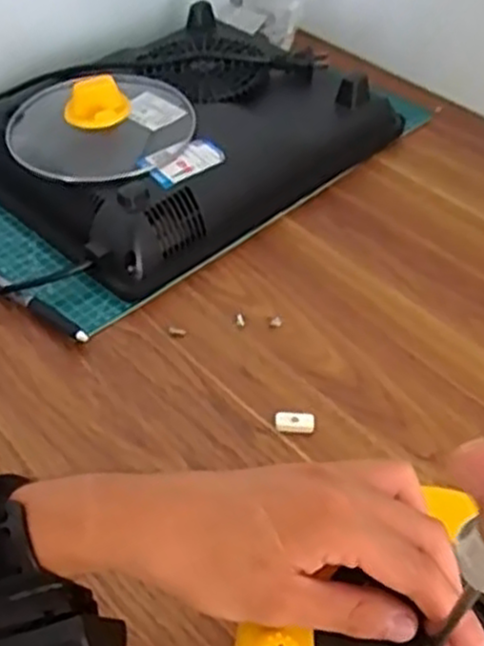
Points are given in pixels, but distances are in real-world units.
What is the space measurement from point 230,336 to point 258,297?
48 millimetres

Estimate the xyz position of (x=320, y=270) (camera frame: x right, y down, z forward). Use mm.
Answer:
(62, -41, 636)

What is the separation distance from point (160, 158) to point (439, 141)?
29.9 cm

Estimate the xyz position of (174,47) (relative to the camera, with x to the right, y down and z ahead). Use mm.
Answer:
(-69, -270, 788)

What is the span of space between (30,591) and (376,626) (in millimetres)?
142

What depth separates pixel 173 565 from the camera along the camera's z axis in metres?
0.278

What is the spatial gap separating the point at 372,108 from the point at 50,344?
1.252ft

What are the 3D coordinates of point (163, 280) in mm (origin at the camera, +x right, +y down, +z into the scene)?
(-65, -33, 621)

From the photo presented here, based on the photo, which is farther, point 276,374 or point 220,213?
point 220,213

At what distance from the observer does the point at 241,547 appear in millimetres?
276

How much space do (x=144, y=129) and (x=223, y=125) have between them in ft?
0.234

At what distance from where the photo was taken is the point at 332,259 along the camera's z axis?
0.649 m

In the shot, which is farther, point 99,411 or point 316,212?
point 316,212

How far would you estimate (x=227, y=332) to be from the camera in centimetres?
58.5

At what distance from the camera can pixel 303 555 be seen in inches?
10.94

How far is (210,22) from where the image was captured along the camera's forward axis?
2.784 ft

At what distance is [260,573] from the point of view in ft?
0.919

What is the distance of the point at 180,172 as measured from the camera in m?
0.638

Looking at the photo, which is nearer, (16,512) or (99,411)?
(16,512)

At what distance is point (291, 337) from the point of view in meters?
0.580

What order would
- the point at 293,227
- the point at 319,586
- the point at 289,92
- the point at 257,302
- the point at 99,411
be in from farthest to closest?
the point at 289,92 → the point at 293,227 → the point at 257,302 → the point at 99,411 → the point at 319,586

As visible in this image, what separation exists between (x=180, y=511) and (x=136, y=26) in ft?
2.421

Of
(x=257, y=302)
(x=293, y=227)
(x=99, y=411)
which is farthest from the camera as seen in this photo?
(x=293, y=227)
